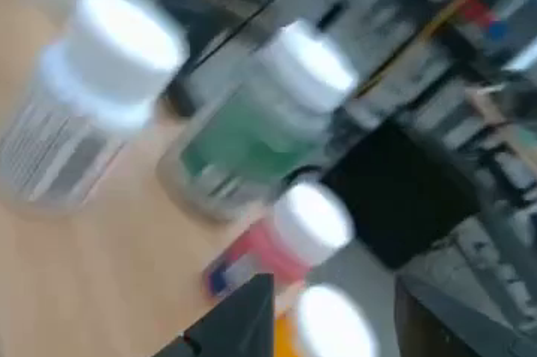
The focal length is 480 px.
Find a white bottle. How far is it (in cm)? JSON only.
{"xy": [109, 64], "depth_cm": 17.7}
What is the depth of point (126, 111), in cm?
19.7
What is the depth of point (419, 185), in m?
2.123
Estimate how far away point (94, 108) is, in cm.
18.7
